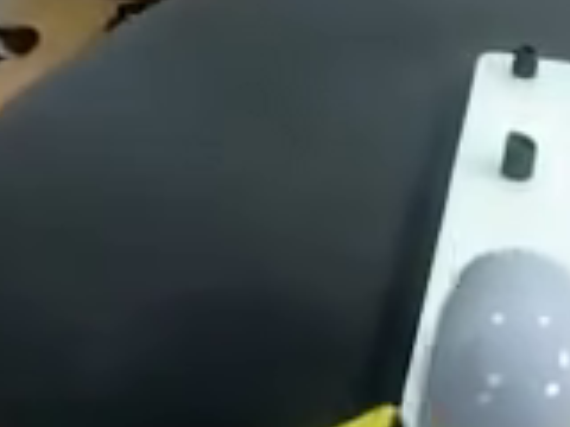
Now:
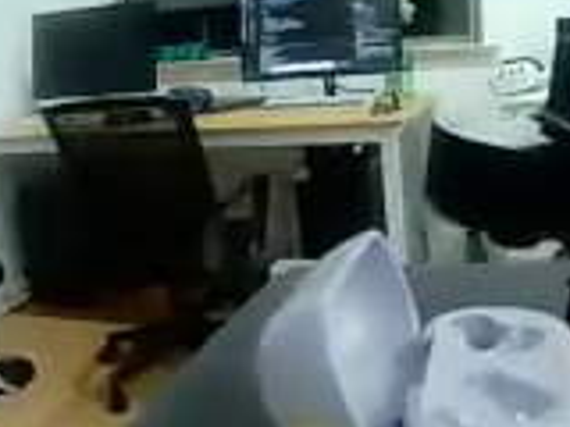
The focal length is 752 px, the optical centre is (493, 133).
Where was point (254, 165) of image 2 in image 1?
out of view
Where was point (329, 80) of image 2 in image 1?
out of view
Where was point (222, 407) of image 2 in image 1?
out of view
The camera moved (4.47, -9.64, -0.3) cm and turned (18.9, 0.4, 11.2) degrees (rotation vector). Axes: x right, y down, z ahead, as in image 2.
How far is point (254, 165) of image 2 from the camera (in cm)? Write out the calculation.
In image 1: out of view, so can't triangulate
Depth ≈ 234.1 cm
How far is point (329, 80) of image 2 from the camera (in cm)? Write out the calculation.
In image 1: out of view, so can't triangulate
Depth ≈ 244.8 cm
